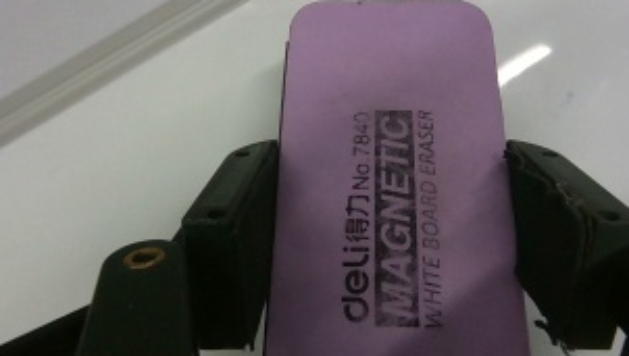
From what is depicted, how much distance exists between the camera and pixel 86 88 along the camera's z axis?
0.528ft

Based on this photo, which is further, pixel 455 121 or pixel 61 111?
pixel 61 111

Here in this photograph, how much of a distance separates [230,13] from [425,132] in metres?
0.099

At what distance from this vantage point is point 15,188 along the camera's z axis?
0.154 metres

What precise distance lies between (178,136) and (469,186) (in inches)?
3.82

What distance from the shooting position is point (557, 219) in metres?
0.069

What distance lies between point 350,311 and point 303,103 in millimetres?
43

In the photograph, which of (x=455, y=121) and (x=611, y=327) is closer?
(x=611, y=327)

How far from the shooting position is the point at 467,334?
0.253 ft

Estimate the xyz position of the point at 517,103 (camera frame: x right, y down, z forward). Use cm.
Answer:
(6.0, -2.2, 12.8)

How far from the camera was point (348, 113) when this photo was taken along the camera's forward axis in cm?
9.3

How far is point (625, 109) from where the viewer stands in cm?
12.1

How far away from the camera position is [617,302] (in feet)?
0.213

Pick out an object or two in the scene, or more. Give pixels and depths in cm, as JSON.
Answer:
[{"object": "purple eraser", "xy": [390, 213], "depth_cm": 8.5}]

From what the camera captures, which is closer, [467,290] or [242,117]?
[467,290]

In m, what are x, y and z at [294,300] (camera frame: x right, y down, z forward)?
(-0.003, 0.022, 0.082)

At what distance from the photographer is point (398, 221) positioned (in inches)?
3.31
